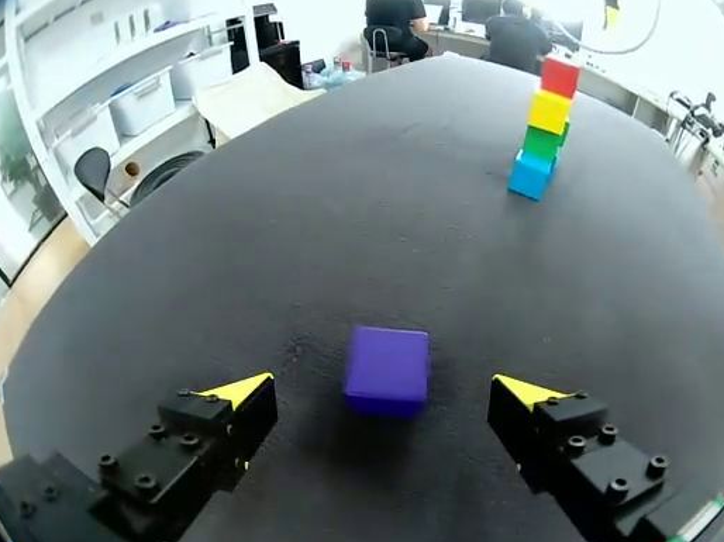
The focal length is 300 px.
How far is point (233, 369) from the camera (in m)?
0.136
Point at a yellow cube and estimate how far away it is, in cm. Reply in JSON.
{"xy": [551, 109], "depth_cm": 17.8}
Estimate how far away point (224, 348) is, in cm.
14.4
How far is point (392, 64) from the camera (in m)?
2.098
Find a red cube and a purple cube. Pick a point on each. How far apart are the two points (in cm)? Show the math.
Red cube: at (559, 75), depth ≈ 16.5 cm
Purple cube: at (388, 370), depth ≈ 11.0 cm
Difference in the image plane ≈ 23.8 cm
Depth difference = 16.5 − 11.0 = 5.5 cm
Distance = √(difference in the image plane² + depth difference²) = √(23.8² + 5.5²) = 24.4 cm
